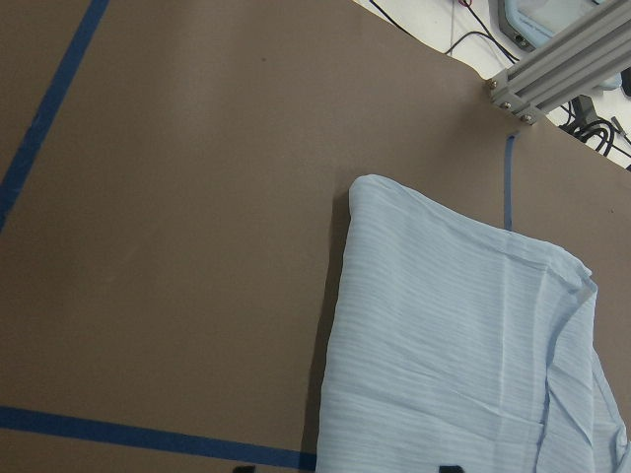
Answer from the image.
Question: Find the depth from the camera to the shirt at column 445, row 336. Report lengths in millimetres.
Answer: The camera is 370 millimetres from the shirt at column 445, row 336.

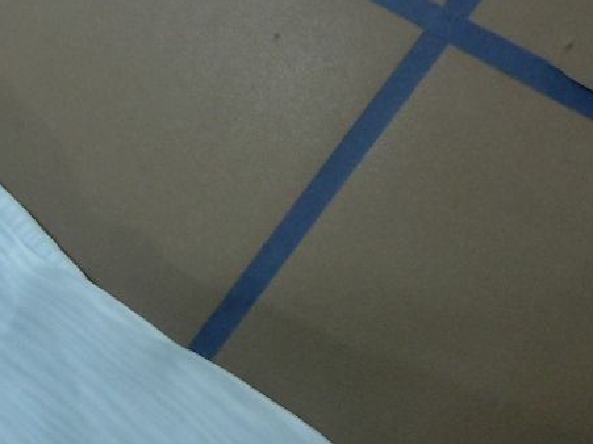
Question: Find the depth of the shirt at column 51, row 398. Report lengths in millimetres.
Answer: The camera is 218 millimetres from the shirt at column 51, row 398.

